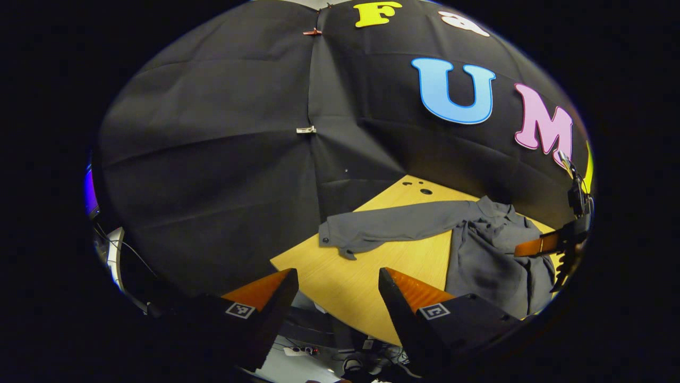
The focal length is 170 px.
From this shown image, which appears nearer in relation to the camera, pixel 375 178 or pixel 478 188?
pixel 478 188

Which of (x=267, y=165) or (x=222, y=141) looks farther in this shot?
(x=267, y=165)

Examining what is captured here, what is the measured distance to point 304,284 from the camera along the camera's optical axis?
0.889 feet

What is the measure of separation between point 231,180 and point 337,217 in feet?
1.45

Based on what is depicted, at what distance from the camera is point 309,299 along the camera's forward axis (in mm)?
253

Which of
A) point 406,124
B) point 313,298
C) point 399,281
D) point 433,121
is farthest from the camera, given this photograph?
point 406,124

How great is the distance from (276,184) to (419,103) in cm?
70.4

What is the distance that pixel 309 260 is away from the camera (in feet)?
1.07

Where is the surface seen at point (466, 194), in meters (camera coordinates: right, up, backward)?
(0.592, 0.005, -0.636)

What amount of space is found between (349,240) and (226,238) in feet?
1.82

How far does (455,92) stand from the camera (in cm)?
39.7

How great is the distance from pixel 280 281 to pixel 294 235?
727 mm

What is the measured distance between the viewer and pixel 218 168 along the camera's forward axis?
505 mm

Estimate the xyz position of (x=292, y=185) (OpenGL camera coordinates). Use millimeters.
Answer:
(-209, 50, -735)

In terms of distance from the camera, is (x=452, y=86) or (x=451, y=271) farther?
(x=452, y=86)

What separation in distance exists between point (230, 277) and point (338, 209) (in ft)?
2.33

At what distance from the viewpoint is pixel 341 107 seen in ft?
2.31

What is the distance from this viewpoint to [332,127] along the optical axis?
2.414 feet

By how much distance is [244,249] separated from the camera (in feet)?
2.13

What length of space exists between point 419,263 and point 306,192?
1.986ft

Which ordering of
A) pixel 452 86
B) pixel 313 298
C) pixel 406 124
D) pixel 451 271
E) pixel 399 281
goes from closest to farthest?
pixel 399 281, pixel 313 298, pixel 451 271, pixel 452 86, pixel 406 124

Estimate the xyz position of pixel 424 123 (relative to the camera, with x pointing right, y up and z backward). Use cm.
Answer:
(34.7, 33.0, -57.3)

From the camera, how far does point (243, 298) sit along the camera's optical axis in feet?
0.27
